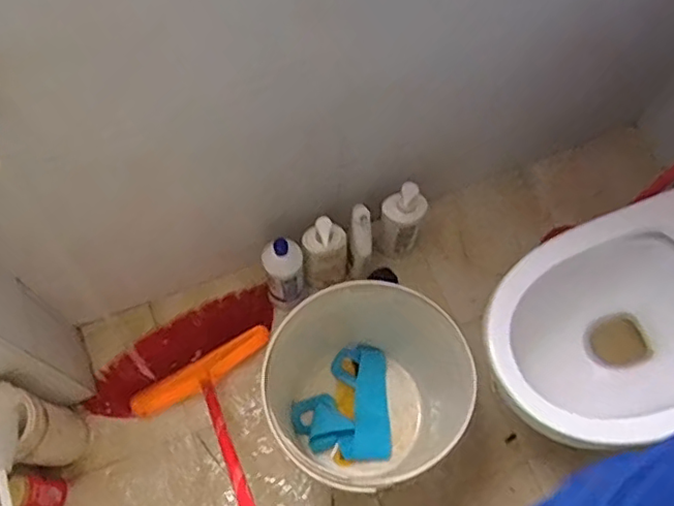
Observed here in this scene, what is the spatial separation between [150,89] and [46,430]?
594 mm

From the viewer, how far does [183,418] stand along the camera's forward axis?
46.40 inches

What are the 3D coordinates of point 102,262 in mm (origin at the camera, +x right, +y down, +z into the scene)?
(-454, 20, 1155)

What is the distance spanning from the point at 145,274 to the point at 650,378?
96.3cm

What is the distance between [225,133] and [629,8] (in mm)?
757

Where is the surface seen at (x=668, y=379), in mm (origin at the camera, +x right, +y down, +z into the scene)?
(572, 221, 1065)

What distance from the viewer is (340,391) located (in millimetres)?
1229

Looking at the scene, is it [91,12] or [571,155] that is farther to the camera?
[571,155]

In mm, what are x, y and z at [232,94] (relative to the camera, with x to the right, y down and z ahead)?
(-182, -270, 1058)

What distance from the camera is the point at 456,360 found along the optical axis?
3.157 ft

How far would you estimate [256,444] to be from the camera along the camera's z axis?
1.177m

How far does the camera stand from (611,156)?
131.2cm

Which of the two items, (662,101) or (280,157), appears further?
(662,101)

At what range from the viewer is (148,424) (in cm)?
116.6

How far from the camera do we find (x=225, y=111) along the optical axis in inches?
42.50

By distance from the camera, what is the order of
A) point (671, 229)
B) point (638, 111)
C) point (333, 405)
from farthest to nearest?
point (638, 111) > point (333, 405) > point (671, 229)

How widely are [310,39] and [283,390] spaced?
649 millimetres

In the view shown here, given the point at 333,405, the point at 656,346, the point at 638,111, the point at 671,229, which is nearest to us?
the point at 671,229

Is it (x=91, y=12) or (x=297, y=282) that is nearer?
(x=91, y=12)

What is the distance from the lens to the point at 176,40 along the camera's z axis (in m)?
0.992

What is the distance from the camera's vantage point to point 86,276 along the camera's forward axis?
45.33 inches

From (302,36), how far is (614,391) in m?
0.825

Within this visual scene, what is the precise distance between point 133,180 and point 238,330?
37.3 cm
